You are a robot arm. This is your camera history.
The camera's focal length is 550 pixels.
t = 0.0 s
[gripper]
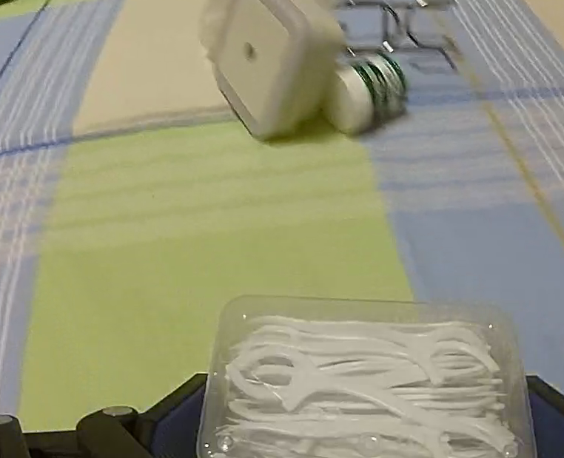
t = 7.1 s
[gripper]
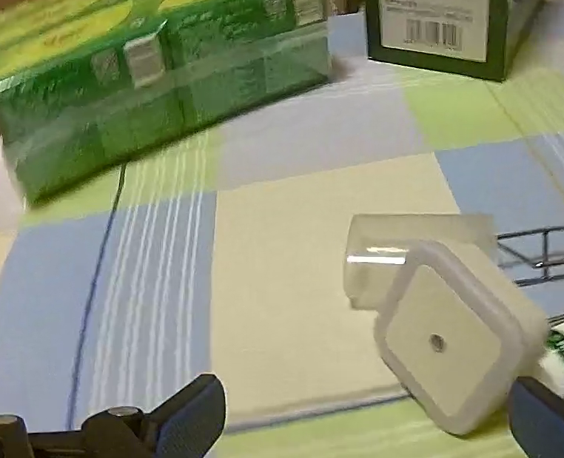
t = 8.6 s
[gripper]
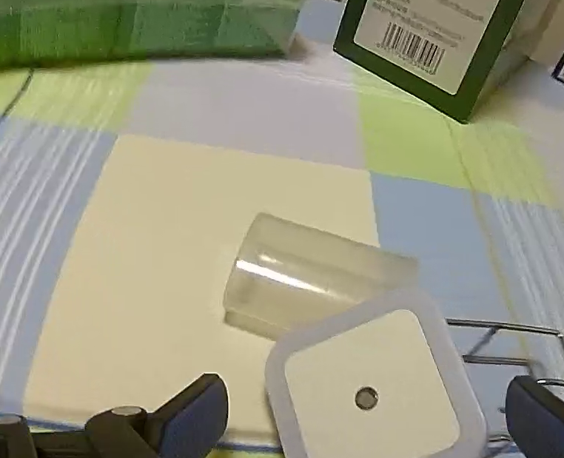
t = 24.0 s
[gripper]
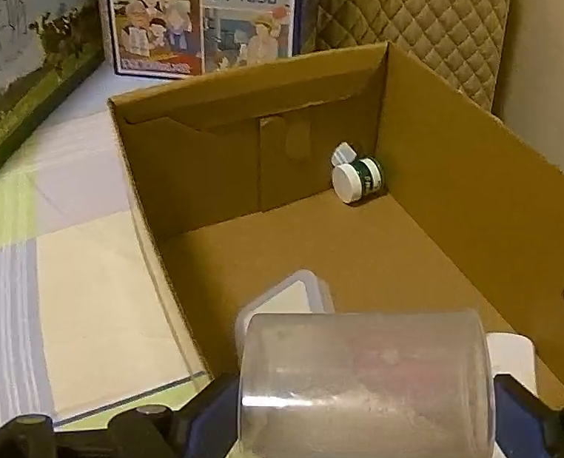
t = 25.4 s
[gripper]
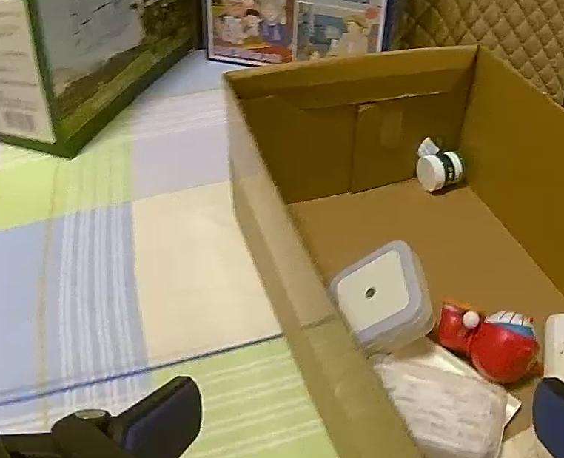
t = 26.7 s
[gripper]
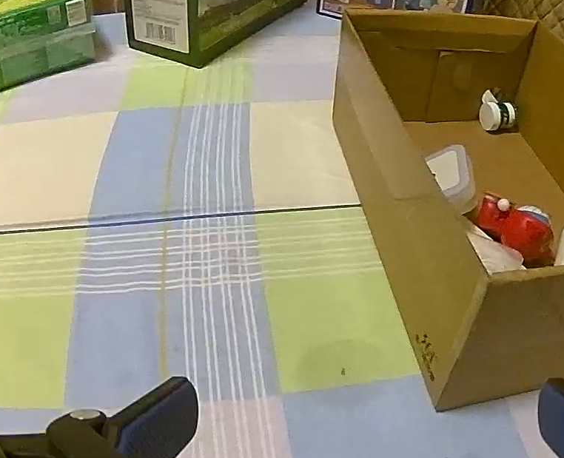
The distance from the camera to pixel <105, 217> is 46.3 cm.
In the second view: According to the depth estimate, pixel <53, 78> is 33.3 cm from the camera.
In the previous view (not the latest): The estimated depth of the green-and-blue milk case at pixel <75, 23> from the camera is 46.5 cm.
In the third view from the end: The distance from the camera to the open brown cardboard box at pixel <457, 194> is 37.5 cm.
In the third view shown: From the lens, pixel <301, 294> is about 20.9 cm away.
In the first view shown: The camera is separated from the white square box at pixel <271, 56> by 23.6 cm.
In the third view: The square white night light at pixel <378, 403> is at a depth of 15.9 cm.
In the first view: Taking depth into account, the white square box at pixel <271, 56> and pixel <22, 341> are 15.6 cm apart.
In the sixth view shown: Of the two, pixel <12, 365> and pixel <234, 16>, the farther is pixel <234, 16>.
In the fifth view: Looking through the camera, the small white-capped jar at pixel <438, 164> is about 45.5 cm away.
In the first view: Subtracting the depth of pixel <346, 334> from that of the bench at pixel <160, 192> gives 9.4 cm.
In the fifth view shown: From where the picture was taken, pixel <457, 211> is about 45.4 cm away.
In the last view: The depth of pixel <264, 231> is 45.5 cm.
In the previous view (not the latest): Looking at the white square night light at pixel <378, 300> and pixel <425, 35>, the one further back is pixel <425, 35>.
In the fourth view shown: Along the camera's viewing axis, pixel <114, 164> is 49.8 cm out.
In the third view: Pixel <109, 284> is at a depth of 22.3 cm.
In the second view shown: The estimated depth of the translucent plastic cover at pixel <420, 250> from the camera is 20.9 cm.
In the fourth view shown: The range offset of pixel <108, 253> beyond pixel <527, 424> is 30.8 cm.
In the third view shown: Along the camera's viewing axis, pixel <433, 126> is 38.3 cm out.
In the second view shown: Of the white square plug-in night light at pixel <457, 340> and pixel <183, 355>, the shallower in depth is the white square plug-in night light at pixel <457, 340>.
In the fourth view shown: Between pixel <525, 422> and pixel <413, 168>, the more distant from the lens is pixel <413, 168>.
